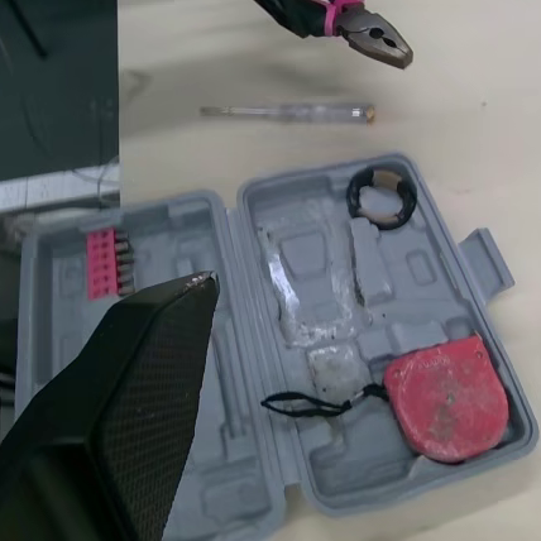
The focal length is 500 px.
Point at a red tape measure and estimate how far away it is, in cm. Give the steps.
Location: (444, 396)
Edge pixels: (429, 348), (471, 458)
Span in pixels = sqrt((471 - 429)**2 + (458 - 348)**2) = 118 px
True span ~ 5.8 cm
Depth = focal length * true span / span in pixels = 500 * 5.8 / 118 = 24.6 cm
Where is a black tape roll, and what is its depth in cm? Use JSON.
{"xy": [352, 199], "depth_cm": 32.5}
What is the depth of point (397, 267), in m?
0.304
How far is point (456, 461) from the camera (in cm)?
25.0
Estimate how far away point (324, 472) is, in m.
0.246
